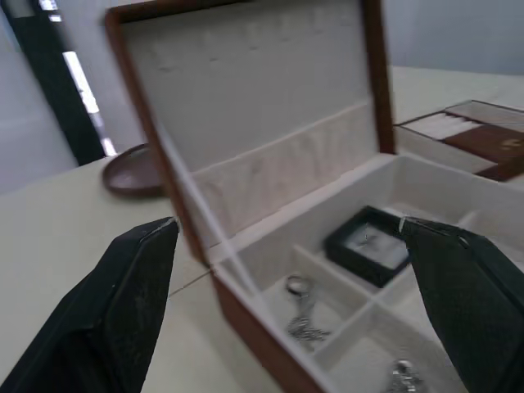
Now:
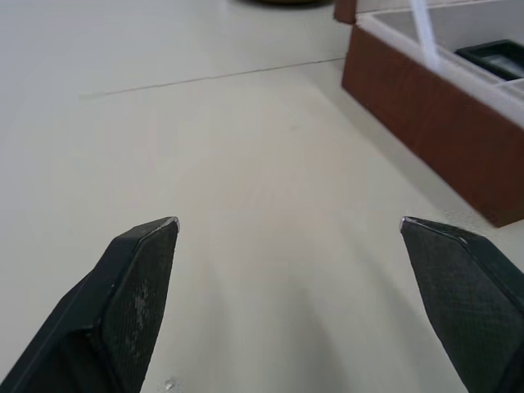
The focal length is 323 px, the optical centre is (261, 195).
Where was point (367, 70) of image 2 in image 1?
[236, 316]
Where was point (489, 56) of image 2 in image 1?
[357, 229]
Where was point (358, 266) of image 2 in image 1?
out of view
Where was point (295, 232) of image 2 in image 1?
out of view
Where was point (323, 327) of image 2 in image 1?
out of view
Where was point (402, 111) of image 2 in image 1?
[280, 376]
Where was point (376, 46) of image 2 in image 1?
[233, 301]
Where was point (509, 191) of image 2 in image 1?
out of view
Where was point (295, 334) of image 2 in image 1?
out of view
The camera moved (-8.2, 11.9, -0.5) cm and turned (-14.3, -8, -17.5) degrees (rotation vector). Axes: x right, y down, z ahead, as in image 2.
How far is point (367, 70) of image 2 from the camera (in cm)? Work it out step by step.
In image 1: (236, 316)
Lens distortion: small
Corrected for the turn = (236, 316) rotated by (14.3, 8, 17.5) degrees = (260, 225)
Parallax in y = 225 − 70 = 155 px
Pixels from centre = 225 − 195 = 30 px
Depth = (focal length × move down − pixels from centre × move ahead) ÷ parallax = (323 × 11.9 − 30 × (-0.5)) ÷ 155 = (3843.7 − (-15)) ÷ 155 = 3858.7 ÷ 155 = 24.9 cm
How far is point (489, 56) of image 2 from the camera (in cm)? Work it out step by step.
In image 1: (357, 229)
Lens distortion: small
Corrected for the turn = (357, 229) rotated by (14.3, 8, 17.5) degrees = (404, 185)
Parallax in y = 185 − 56 = 129 px
Pixels from centre = 185 − 195 = -10 px
Depth = (focal length × move down − pixels from centre × move ahead) ÷ parallax = (323 × 11.9 − (-10) × (-0.5)) ÷ 129 = (3843.7 − 5) ÷ 129 = 3838.7 ÷ 129 = 29.8 cm
